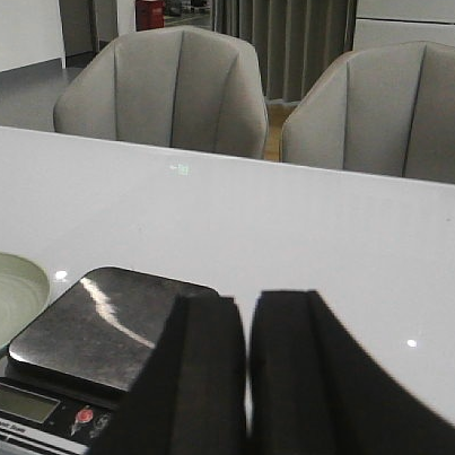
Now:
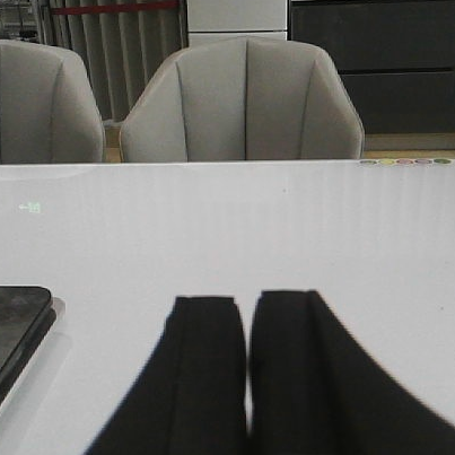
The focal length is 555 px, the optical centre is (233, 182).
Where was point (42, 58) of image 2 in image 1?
[219, 47]
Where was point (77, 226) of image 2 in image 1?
[239, 224]
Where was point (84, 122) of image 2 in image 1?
[250, 115]
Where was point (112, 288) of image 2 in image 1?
hidden
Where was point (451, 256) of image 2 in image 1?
out of view
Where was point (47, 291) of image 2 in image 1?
[217, 294]
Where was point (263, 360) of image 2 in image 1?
on the gripper
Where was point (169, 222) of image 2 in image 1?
[326, 236]
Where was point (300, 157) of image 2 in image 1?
out of view
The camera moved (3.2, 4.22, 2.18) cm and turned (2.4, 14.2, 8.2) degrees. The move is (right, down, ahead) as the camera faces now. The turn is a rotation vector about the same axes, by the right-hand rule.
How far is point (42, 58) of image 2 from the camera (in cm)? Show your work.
Same point in image 1: (219, 47)
Lens distortion: small
Without the rotation = (219, 47) rotated by (-2.4, -14.2, -8.2) degrees = (60, 80)
Parallax in y = 80 - 58 = 22 px
Pixels from centre = 80 - 182 = -102 px
Depth = (focal length * move down - pixels from centre * move ahead) / parallax = (555 * 4.22 - (-102) * 2.18) / 22 = (2342.1 - (-222.36)) / 22 = 2564.46 / 22 = 116.6 cm
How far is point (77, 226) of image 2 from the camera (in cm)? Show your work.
Same point in image 1: (239, 224)
Lens distortion: small
Without the rotation = (239, 224) rotated by (-2.4, -14.2, -8.2) degrees = (107, 258)
Parallax in y = 258 - 226 = 32 px
Pixels from centre = 258 - 182 = 76 px
Depth = (focal length * move down - pixels from centre * move ahead) / parallax = (555 * 4.22 - 76 * 2.18) / 32 = (2342.1 - 165.68) / 32 = 2176.42 / 32 = 68.0 cm
